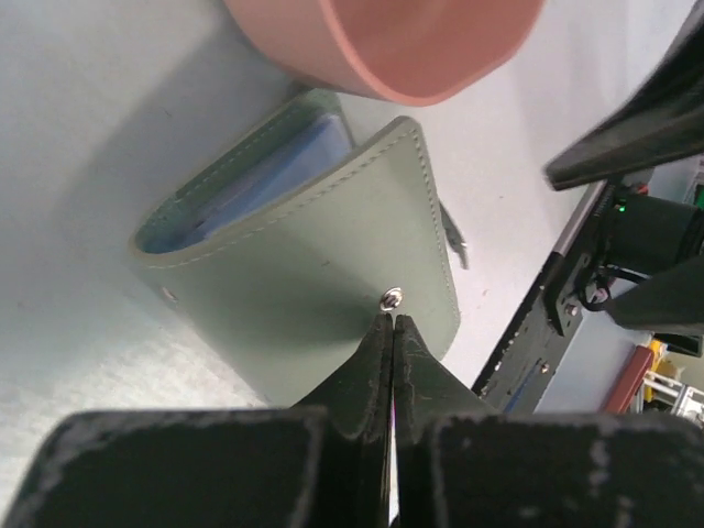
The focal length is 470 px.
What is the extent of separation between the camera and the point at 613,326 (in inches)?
21.06

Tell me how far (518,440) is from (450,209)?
0.647ft

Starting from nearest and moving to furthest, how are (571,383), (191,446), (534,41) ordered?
1. (191,446)
2. (534,41)
3. (571,383)

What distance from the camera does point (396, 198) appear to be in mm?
128

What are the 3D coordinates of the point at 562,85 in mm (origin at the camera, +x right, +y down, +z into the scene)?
(122, -104, 263)

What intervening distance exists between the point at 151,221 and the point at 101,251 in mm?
13

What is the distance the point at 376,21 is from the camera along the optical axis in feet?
0.493

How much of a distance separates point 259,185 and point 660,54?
0.398 m

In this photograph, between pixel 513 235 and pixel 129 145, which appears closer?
pixel 129 145

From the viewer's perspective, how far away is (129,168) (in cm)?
11.9

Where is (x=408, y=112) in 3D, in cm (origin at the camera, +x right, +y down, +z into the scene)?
(2.2, -5.8, 18.1)

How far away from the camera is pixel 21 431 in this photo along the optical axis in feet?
0.398

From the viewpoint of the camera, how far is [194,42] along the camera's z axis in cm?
11.9

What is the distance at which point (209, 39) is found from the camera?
0.122 m

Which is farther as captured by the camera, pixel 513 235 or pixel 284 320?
pixel 513 235

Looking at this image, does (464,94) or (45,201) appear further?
(464,94)

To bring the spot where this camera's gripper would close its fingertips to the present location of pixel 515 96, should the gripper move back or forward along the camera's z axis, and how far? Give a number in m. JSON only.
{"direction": "forward", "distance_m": 0.082}

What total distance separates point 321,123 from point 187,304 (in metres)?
0.068

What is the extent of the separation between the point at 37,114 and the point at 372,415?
0.092 m

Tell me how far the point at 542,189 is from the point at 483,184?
0.075m

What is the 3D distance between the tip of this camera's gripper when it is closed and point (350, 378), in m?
0.059

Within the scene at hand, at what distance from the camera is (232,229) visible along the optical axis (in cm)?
11.1

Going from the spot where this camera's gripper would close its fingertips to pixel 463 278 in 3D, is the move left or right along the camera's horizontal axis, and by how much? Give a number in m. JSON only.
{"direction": "right", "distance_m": 0.047}

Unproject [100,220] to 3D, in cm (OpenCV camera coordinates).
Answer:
(-5.9, -1.0, 11.8)

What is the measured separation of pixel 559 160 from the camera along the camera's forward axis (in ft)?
0.431

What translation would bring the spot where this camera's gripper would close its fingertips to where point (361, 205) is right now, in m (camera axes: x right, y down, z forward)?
(-0.011, -0.033, -0.027)

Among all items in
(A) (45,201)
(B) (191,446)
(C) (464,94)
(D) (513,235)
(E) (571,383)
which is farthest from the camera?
(E) (571,383)
